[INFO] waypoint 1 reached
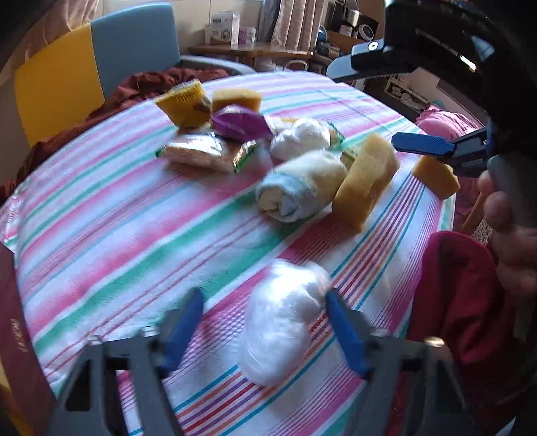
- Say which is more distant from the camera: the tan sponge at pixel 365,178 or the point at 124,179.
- the point at 124,179
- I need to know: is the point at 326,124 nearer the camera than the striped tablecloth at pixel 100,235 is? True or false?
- false
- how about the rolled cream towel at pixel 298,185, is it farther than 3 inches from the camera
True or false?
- true
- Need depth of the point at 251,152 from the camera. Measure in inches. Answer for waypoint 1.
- 7.5 inches
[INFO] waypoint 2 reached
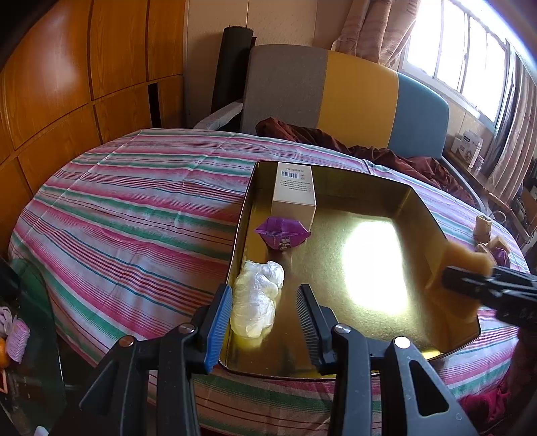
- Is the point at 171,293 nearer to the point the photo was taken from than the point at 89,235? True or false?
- true
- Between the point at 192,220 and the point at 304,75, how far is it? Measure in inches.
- 35.7 inches
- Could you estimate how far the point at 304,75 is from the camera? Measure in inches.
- 29.1 inches
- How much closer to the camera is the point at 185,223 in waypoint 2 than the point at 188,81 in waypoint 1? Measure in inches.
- 8.0 inches
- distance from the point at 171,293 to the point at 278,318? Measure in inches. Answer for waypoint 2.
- 4.4 inches
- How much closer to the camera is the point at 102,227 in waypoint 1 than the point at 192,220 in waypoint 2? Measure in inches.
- 4.8 inches
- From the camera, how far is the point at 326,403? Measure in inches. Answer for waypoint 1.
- 3.7 inches
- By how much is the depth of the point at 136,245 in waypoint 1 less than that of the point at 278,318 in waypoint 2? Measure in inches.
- 1.6 inches
